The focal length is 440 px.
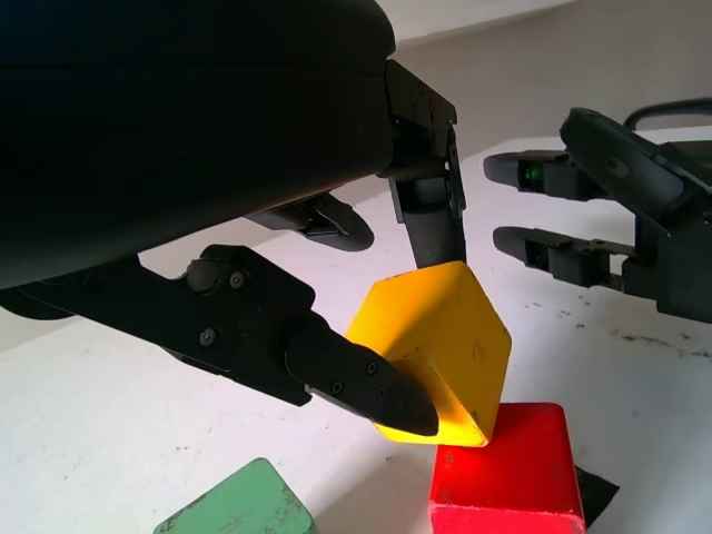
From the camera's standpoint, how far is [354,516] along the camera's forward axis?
0.19 meters
